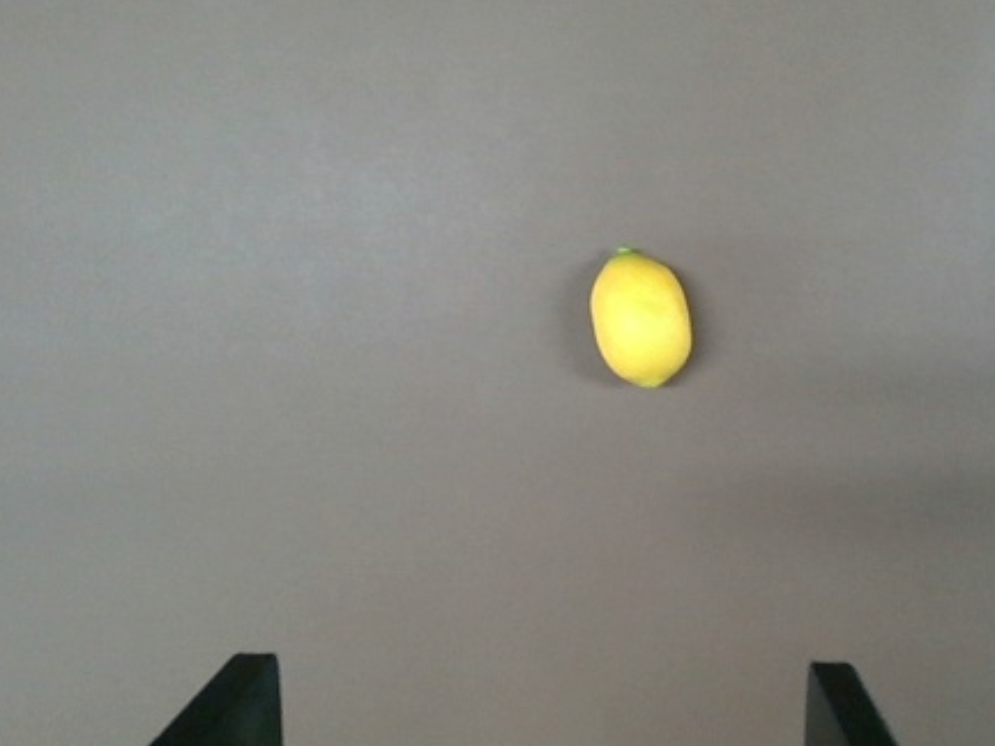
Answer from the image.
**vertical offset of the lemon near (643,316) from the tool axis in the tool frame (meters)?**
Up: 0.060 meters

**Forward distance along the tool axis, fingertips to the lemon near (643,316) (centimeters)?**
40.2 centimeters

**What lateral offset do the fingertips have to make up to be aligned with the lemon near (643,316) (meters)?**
Right: 0.036 meters

